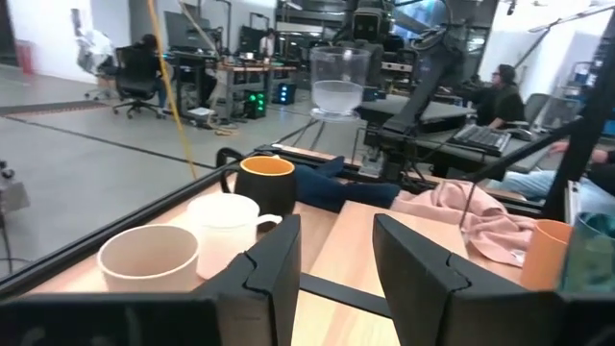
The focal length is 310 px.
After the wrist spins the camera 180 degrees about its viewing axis, where does the beige cup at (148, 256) appear, right or left?
[A] left
[B] right
-> B
Under the rule 'ignore the beige cup unless it is the farther of it and the dark mug at (265, 183) from the lens', is the beige cup ignored?
[A] no
[B] yes
-> B
In the picture, if the beige cup slid a little to the left, would the sideways gap between the beige cup and the dark mug at (265, 183) widen?
[A] no
[B] yes
-> B
In a depth image where larger numbers mean farther from the camera, which would have the larger value, the beige cup or the dark mug at (265, 183)?
[A] the beige cup
[B] the dark mug
-> B
